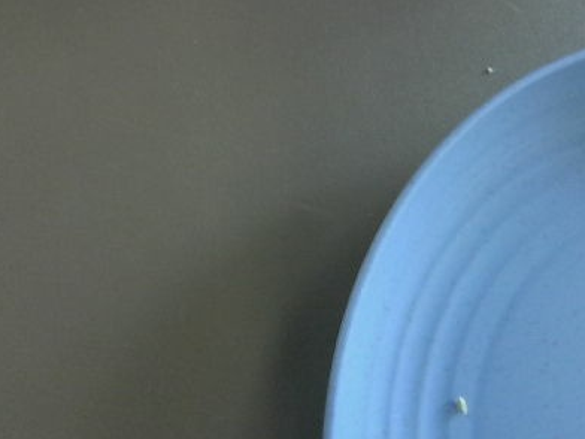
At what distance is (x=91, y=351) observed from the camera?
7.14 inches

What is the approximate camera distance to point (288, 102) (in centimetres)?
20.0

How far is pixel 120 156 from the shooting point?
0.190 metres

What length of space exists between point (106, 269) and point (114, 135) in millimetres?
37

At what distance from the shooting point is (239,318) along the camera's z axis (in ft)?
0.617

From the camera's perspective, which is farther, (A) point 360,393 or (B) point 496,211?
(B) point 496,211

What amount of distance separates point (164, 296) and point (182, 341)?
0.041 feet

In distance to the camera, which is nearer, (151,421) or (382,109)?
(151,421)

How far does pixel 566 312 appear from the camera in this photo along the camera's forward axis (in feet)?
0.648

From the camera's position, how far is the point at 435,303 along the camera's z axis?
0.185 metres

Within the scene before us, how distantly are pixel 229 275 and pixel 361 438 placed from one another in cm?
5.4

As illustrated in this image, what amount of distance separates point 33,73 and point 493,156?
12.7cm

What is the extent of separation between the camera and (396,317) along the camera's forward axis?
17.6 centimetres

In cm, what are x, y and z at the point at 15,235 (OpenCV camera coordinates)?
(-7.2, 0.4, 18.3)

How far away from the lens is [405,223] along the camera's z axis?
16.9 centimetres

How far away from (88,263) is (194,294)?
0.029 m

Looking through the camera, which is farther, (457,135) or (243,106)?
(243,106)

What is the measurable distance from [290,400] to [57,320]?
6.4 cm

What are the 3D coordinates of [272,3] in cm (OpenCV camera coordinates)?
(-0.6, -6.5, 20.4)

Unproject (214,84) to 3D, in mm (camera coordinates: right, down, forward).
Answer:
(-22, -39, 197)

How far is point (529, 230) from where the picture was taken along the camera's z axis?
19.7cm
